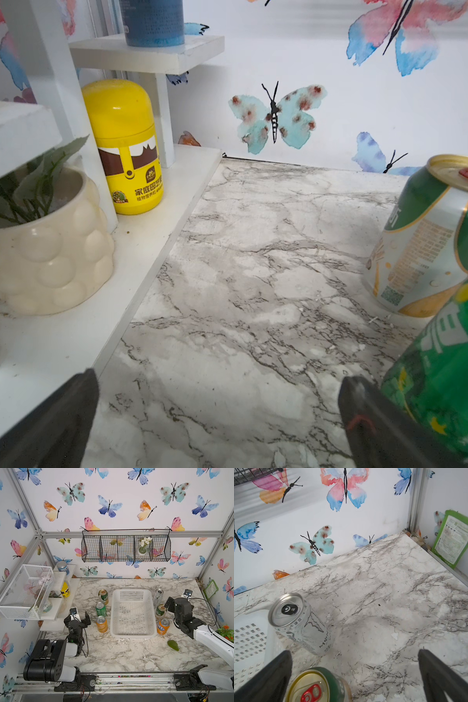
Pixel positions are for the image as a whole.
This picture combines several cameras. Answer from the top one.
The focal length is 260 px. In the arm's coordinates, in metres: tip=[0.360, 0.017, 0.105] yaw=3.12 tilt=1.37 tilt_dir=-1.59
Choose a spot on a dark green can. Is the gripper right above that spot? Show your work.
Dark green can: pixel (438, 234)
Spot straight below the gripper: (215, 465)
Gap right in the picture ≈ 0.147 m
Gap up in the picture ≈ 0.095 m
Picture right, in the arm's axes = (cos(yaw), sin(yaw)) = (cos(3.12), sin(3.12)) = (-1.000, 0.022)
Picture up, in the arm's axes = (-sin(yaw), cos(yaw)) = (-0.022, -1.000)
Move = gap right · picture right + gap up · picture up = 0.147 · (-1.000, 0.022) + 0.095 · (-0.022, -1.000) = (-0.149, -0.092) m
Target = tip + move = (0.360, 0.017) + (-0.149, -0.092) = (0.211, -0.075) m
Length of the move = √((-0.149)² + (-0.092)²) = 0.175 m
Lined up (within 0.02 m)? 0.175 ≥ 0.02, so no
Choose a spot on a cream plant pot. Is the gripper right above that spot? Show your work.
Cream plant pot: pixel (37, 252)
Spot straight below the gripper: (215, 465)
Gap right in the picture ≈ -0.117 m
Gap up in the picture ≈ 0.085 m
Picture right, in the arm's axes = (cos(yaw), sin(yaw)) = (cos(3.12), sin(3.12)) = (-1.000, 0.022)
Picture up, in the arm's axes = (-sin(yaw), cos(yaw)) = (-0.022, -1.000)
Move = gap right · picture right + gap up · picture up = -0.117 · (-1.000, 0.022) + 0.085 · (-0.022, -1.000) = (0.115, -0.088) m
Target = tip + move = (0.360, 0.017) + (0.115, -0.088) = (0.475, -0.071) m
Length of the move = √(0.115² + (-0.088)²) = 0.145 m
Lined up (within 0.02 m)? 0.145 ≥ 0.02, so no
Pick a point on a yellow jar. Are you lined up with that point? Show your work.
Yellow jar: pixel (125, 145)
Spot straight below the gripper: (215, 465)
Gap right in the picture ≈ -0.088 m
Gap up in the picture ≈ 0.207 m
Picture right, in the arm's axes = (cos(yaw), sin(yaw)) = (cos(3.12), sin(3.12)) = (-1.000, 0.022)
Picture up, in the arm's axes = (-sin(yaw), cos(yaw)) = (-0.022, -1.000)
Move = gap right · picture right + gap up · picture up = -0.088 · (-1.000, 0.022) + 0.207 · (-0.022, -1.000) = (0.083, -0.209) m
Target = tip + move = (0.360, 0.017) + (0.083, -0.209) = (0.443, -0.192) m
Length of the move = √(0.083² + (-0.209)²) = 0.225 m
Lined up (within 0.02 m)? 0.225 ≥ 0.02, so no
